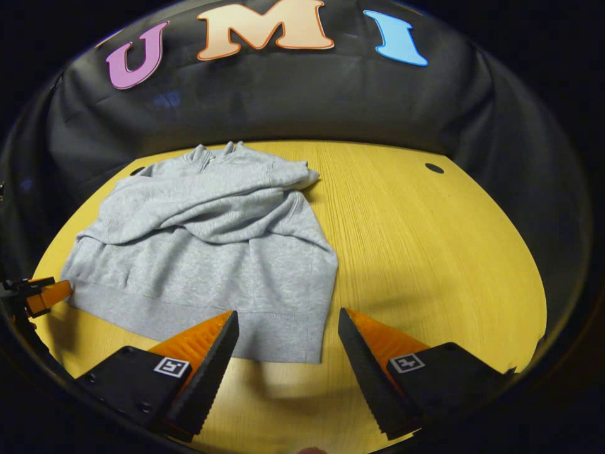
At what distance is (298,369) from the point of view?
0.453 feet

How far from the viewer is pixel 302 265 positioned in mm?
231

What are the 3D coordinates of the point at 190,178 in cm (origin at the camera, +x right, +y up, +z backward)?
(-20.0, 10.2, -31.3)

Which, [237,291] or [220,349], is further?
[237,291]

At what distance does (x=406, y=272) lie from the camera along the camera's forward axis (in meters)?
0.221

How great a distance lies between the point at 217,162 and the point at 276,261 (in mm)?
319

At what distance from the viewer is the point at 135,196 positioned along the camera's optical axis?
25.6 centimetres

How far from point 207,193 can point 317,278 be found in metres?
0.212

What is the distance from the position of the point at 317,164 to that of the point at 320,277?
0.312 meters

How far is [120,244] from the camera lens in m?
0.220

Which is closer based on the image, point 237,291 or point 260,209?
point 237,291

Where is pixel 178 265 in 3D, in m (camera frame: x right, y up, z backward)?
(-0.159, -0.055, -0.220)

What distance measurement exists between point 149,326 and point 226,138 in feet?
1.917

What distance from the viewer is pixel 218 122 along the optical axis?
0.487m

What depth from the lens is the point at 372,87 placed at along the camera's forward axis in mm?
412

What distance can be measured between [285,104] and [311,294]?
536mm

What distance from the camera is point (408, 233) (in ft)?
0.890

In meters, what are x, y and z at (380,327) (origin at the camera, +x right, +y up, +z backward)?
(0.053, -0.075, -0.112)

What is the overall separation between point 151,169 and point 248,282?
435 mm

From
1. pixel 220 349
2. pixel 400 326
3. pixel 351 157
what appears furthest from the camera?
pixel 351 157

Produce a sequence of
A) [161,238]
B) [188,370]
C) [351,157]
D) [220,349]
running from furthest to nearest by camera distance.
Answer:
[351,157]
[161,238]
[220,349]
[188,370]

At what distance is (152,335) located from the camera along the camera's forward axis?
0.140 m

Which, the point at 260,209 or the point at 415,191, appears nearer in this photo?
the point at 260,209
